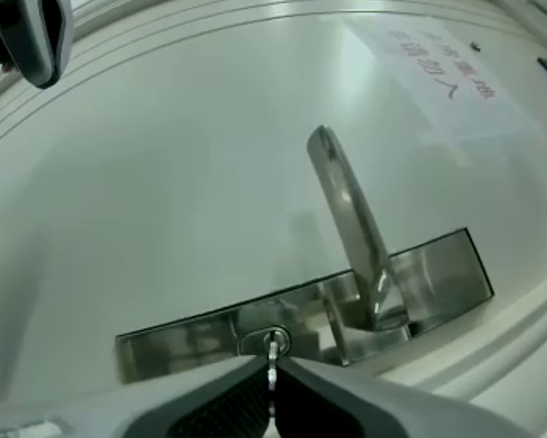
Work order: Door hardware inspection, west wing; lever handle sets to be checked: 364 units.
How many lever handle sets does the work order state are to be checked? The work order states that 364 units are to be checked.
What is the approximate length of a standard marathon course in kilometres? A standard marathon course is approximately 42.2 kilometres long.
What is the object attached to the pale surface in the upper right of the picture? A paper sign with red writing
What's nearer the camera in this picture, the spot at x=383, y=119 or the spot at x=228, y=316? the spot at x=228, y=316
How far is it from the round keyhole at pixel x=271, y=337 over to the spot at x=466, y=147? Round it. 29 cm
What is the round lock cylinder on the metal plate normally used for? It is normally used to secure or release a door by means of a key.
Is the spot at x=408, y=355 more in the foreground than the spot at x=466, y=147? yes
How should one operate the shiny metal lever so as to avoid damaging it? It should be moved with gentle, steady pressure and never forced if it resists.
